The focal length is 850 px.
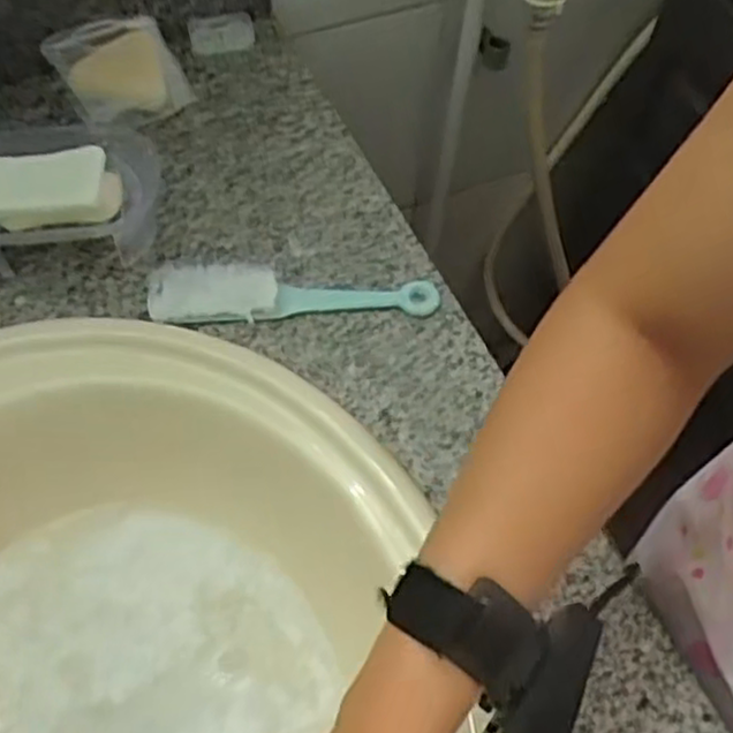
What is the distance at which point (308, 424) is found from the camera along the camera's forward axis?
55.7 cm

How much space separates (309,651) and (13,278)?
339mm

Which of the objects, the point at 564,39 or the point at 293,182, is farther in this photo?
the point at 564,39

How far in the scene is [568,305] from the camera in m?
0.37

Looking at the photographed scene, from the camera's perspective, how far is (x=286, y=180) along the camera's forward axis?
2.183 feet

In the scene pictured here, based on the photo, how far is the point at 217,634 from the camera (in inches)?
22.67

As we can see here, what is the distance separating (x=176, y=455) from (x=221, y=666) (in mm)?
147

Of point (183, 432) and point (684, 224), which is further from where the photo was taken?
point (183, 432)

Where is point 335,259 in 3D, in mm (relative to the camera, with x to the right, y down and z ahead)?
(-23, -79, 636)

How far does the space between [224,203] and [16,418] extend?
225 millimetres

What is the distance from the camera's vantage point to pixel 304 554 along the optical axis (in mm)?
573

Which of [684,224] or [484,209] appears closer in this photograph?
[684,224]

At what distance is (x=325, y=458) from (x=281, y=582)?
11.0 cm

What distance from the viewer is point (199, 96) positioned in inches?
27.77

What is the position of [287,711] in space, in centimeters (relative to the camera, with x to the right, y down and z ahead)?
(-5.2, 22.9, 55.4)

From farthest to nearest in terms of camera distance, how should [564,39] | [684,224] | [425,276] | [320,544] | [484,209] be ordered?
[484,209], [564,39], [425,276], [320,544], [684,224]

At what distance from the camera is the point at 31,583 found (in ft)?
1.89

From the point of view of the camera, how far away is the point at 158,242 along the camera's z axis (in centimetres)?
63.4

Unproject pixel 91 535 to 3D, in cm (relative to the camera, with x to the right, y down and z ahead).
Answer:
(-19.5, 11.9, 58.9)

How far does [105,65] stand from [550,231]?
0.79m

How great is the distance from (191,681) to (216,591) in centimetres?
6.1

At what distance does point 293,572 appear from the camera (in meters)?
0.58

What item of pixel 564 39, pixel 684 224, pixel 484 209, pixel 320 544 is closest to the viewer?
pixel 684 224
